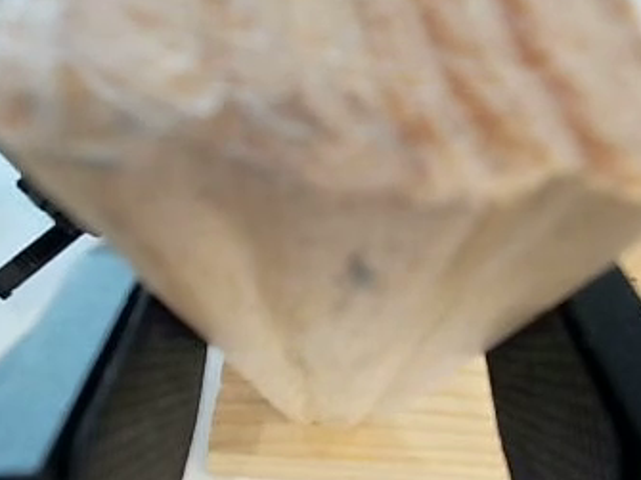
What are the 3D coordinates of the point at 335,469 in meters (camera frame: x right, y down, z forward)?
(0.006, 0.090, 0.234)

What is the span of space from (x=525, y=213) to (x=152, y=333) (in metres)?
0.044

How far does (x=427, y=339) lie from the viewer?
7.6cm

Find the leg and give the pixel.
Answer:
[335,163]

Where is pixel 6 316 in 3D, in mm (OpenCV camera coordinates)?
(-141, 34, 264)

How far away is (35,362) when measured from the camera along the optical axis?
6.2 cm

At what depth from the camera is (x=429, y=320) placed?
0.071 meters

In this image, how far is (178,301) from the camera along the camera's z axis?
6.8cm

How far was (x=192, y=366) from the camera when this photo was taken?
3.25 inches

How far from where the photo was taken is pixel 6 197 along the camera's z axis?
30.0 cm

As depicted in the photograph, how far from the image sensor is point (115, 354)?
2.47 inches

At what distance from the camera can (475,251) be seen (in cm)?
6.0
